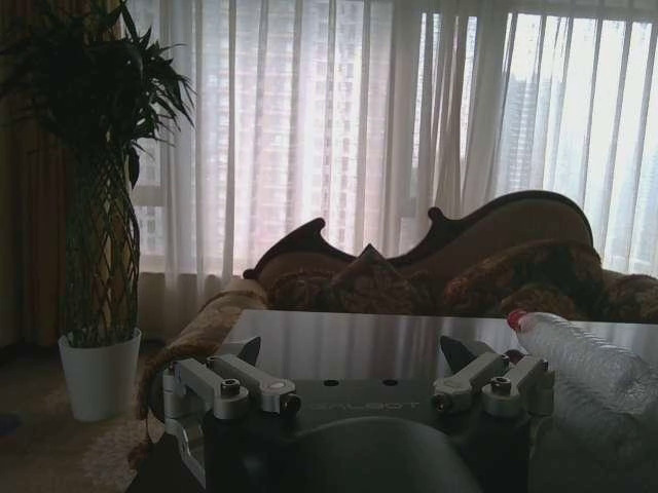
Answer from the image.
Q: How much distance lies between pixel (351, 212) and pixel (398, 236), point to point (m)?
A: That's roughly 0.332 meters.
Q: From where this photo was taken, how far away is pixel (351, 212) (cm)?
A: Pixel (351, 212) sits about 247.1 centimeters away.
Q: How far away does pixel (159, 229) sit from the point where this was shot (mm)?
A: Around 2465 millimeters.
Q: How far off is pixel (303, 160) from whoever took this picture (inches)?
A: 95.2 inches.
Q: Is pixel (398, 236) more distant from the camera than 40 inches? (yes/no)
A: yes
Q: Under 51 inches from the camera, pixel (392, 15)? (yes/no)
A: no
